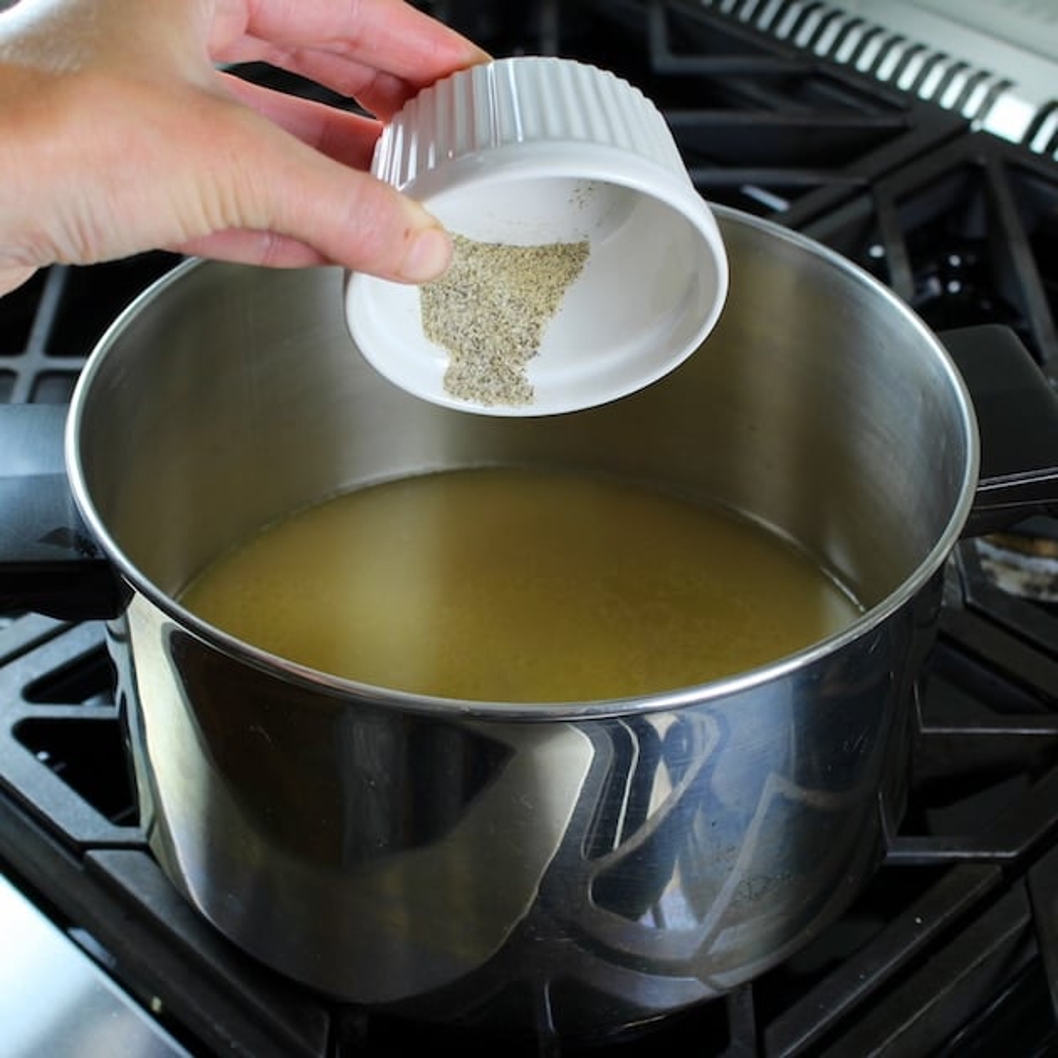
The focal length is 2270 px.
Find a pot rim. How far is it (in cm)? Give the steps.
Pixel: (541, 707)
Opposite edges: (104, 553), (971, 506)
Size in pixels = sqrt((971 - 104)**2 + (553 - 506)**2) = 868 px
Real size ~ 23.5 cm
Depth = focal length * real size / size in pixels = 2270 * 23.5 / 868 = 61.5 cm
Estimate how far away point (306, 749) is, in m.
0.62
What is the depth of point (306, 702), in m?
0.61
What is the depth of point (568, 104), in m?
0.69
